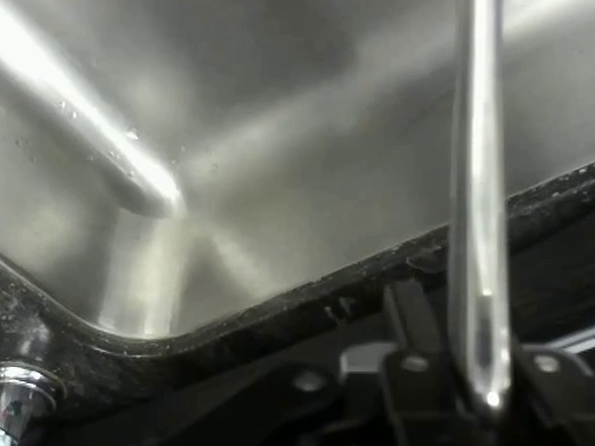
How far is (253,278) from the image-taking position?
420mm

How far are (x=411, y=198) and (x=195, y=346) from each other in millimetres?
140

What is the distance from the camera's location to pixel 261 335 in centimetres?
39.3

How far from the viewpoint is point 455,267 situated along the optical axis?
0.146 m

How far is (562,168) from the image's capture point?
0.338 metres

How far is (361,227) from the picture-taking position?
15.63 inches

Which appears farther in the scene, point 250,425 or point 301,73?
point 301,73

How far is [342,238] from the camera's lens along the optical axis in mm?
401

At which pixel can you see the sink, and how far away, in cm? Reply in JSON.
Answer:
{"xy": [46, 77], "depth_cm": 42.3}

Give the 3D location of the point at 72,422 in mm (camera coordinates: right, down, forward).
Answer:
(-128, 114, 425)

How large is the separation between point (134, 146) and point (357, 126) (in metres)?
0.139

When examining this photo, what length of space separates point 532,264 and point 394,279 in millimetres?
75

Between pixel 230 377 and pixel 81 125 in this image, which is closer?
pixel 230 377

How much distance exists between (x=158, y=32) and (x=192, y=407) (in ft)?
0.670

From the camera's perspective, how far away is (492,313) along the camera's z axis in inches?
5.53

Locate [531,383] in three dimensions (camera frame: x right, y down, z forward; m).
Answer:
(0.039, 0.027, 0.122)

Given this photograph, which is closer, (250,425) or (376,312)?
(250,425)

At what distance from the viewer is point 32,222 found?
1.316 ft
